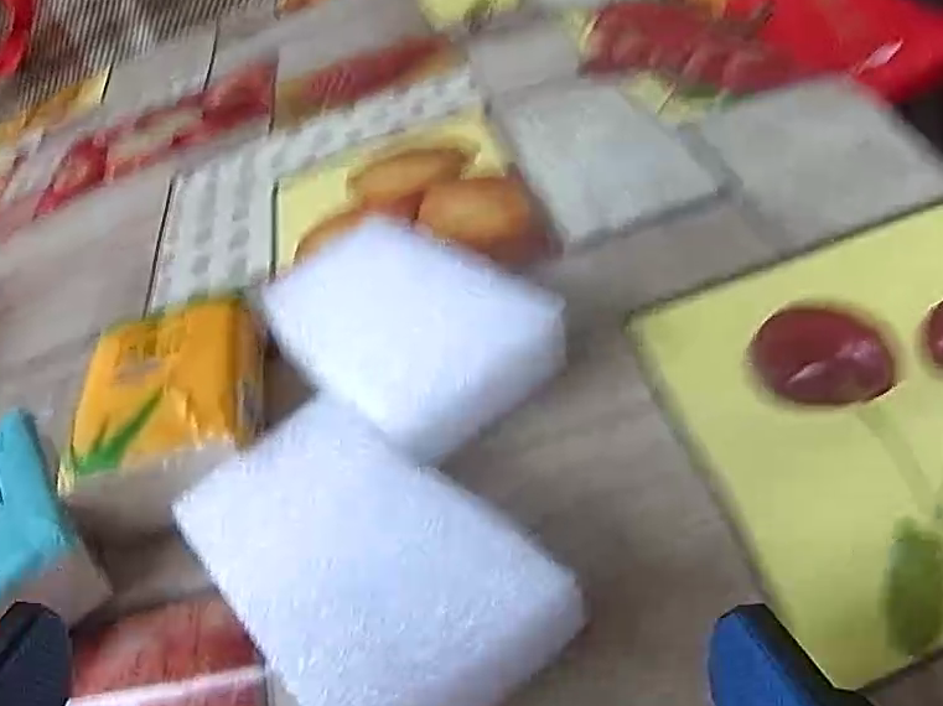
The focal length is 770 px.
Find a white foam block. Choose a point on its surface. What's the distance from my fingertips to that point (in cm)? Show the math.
Where the fingertips would meet: pixel (395, 598), depth ~ 12.9 cm
White foam block: pixel (394, 601), depth ~ 13.9 cm
Forward = object depth - fingertip depth = 13.9 - 12.9 = 1.0 cm
Right of the fingertips ~ 0.0 cm
Down from the fingertips ~ 0.3 cm
Straight-line distance = sqrt(forward**2 + right**2 + down**2) = sqrt(1.0**2 + 0.0**2 + 0.3**2) = 1.0 cm
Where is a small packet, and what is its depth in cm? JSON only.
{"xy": [166, 405], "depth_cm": 19.9}
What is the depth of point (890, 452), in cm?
14.3
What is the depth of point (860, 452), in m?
0.146
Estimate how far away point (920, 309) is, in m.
0.166
